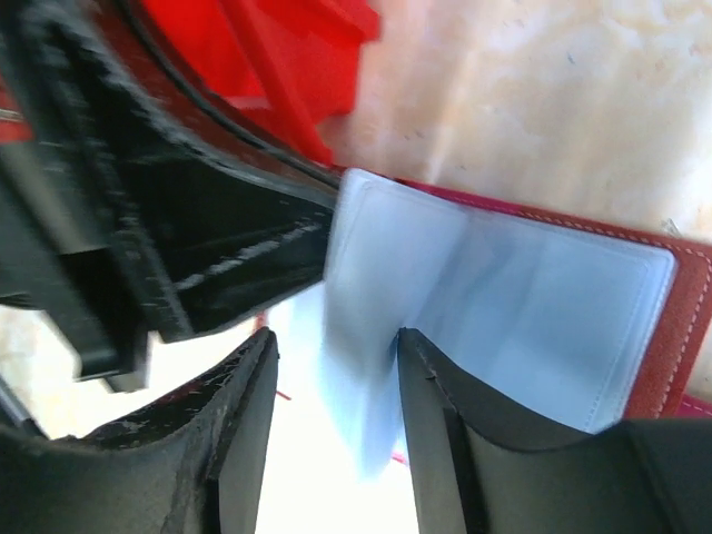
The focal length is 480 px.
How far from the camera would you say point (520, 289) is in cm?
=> approx. 15.2 cm
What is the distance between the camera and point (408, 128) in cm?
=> approx. 18.4 cm
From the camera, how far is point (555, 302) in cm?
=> approx. 14.6 cm
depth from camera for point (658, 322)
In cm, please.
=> approx. 13.4 cm
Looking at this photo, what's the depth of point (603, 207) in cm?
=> approx. 14.7 cm
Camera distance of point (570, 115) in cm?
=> approx. 15.2 cm
